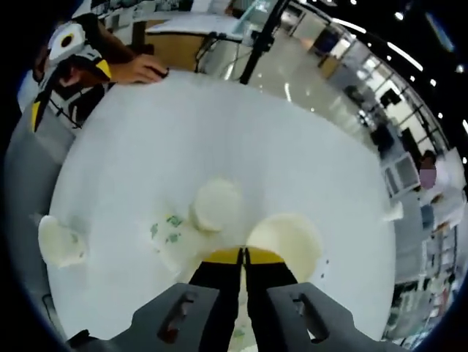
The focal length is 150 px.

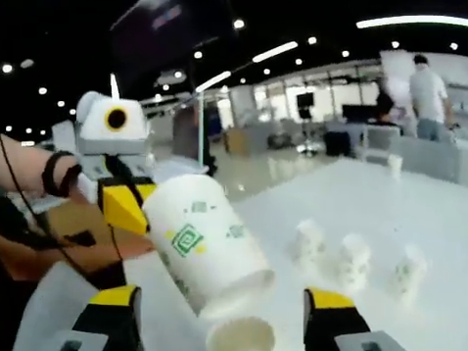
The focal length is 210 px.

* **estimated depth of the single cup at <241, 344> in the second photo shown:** 15.1 centimeters
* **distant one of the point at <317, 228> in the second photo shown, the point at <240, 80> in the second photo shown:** the point at <240, 80> in the second photo shown
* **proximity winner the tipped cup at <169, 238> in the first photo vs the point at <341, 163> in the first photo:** the tipped cup at <169, 238> in the first photo
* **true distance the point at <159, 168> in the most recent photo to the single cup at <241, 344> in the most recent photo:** 77.2 centimeters
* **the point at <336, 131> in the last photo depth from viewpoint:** 415.9 centimeters
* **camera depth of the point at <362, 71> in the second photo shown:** 415.1 centimeters
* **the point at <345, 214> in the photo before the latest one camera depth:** 34.5 centimeters
